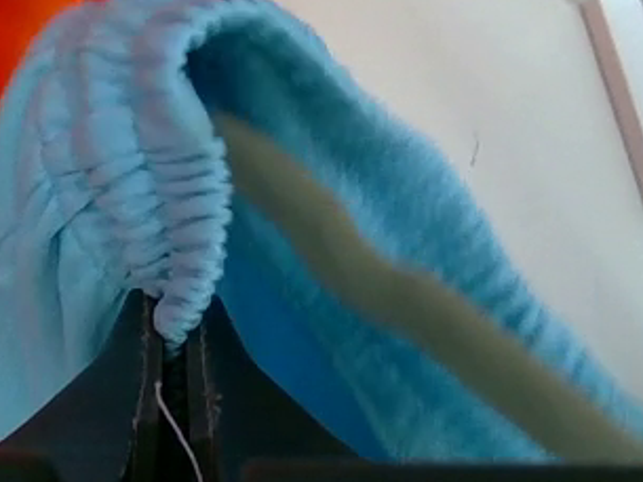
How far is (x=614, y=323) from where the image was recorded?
20.40 inches

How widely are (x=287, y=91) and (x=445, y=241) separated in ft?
0.144

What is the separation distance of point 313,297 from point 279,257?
11mm

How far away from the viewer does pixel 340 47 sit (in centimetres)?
52.9

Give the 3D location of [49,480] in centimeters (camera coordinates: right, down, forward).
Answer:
(-1.3, 1.2, 3.9)

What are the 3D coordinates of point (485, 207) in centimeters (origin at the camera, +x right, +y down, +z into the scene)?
(9.8, -2.1, 51.9)

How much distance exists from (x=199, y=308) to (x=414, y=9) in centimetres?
46.5

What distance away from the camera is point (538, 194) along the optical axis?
533 millimetres

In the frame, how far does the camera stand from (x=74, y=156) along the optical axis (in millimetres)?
131

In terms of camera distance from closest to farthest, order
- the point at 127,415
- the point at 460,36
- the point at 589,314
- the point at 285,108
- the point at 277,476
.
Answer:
the point at 277,476
the point at 127,415
the point at 285,108
the point at 589,314
the point at 460,36

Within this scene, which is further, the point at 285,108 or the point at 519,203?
the point at 519,203

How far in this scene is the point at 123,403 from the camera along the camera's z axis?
92mm

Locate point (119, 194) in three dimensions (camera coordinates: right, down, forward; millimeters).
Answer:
(-32, -7, 128)

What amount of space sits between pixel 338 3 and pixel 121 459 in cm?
49.6

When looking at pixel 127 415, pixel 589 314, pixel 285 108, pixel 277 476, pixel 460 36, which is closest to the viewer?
pixel 277 476

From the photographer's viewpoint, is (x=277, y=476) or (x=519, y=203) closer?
(x=277, y=476)

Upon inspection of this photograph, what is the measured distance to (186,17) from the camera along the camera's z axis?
0.440 ft

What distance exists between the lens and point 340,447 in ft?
0.278

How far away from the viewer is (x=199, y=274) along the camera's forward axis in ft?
0.411

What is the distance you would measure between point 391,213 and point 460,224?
1.4 centimetres

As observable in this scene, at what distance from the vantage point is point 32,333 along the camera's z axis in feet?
0.502

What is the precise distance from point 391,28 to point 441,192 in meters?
0.399
